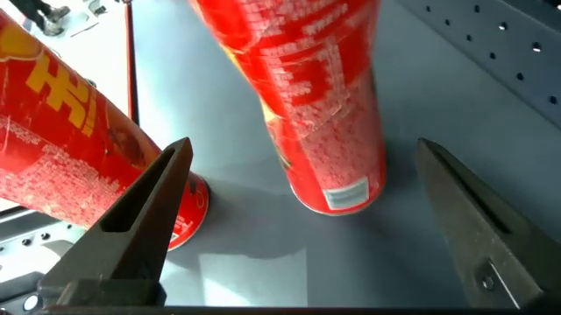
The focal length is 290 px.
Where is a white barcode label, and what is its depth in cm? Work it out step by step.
Pixel: (345, 197)
Endpoints: (327, 202), (368, 189)
Span in pixels = sqrt((368 - 327)^2 + (202 - 189)^2) = 43 px
True span: about 2.4 cm
Depth = focal length * true span / span in pixels = 290 * 2.4 / 43 = 16.2 cm
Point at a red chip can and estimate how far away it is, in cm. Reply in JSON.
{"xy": [76, 153], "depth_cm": 12.2}
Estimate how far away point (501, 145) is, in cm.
18.3
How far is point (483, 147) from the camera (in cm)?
18.5
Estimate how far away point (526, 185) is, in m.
0.169
